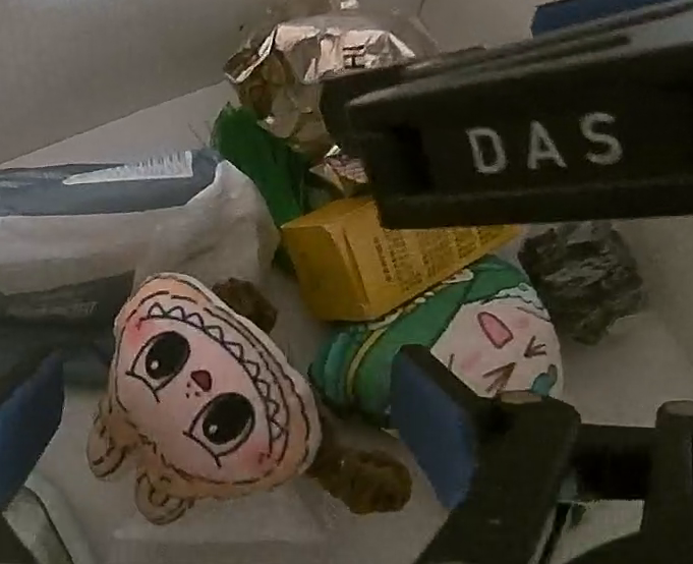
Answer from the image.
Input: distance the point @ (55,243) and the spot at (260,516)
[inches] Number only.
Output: 3.4
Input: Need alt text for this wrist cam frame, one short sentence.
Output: Two cartoon-faced plush toys, a yellow box and assorted packaging lie in a pale bin beneath a black and blue gripper.
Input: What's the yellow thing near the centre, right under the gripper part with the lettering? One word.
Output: Box
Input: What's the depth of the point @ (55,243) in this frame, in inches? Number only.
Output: 6.6
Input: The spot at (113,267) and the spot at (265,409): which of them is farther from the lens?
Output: spot at (113,267)
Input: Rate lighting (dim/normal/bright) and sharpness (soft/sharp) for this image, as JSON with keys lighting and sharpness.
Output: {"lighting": "dim", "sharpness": "soft"}
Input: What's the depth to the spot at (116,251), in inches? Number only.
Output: 6.8
